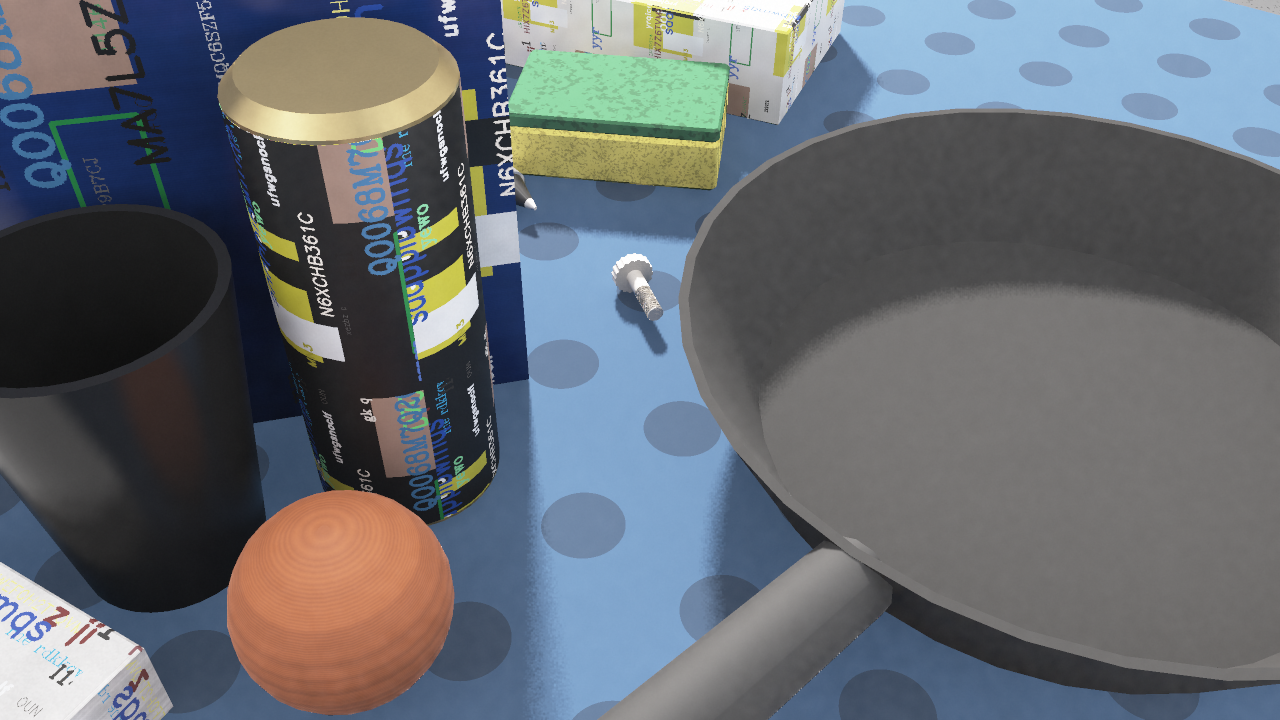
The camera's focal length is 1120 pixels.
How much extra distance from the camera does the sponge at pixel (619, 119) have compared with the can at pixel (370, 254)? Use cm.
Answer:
18.4 cm
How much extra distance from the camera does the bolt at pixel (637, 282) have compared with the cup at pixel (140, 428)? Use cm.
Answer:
14.2 cm
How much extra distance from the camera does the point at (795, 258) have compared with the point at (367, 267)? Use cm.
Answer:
13.7 cm
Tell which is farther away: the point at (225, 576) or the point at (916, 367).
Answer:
the point at (916, 367)
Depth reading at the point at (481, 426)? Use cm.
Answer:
31.2 cm
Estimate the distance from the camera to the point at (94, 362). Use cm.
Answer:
30.2 cm
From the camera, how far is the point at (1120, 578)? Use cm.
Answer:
30.7 cm
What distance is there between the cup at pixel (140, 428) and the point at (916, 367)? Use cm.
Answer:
23.6 cm
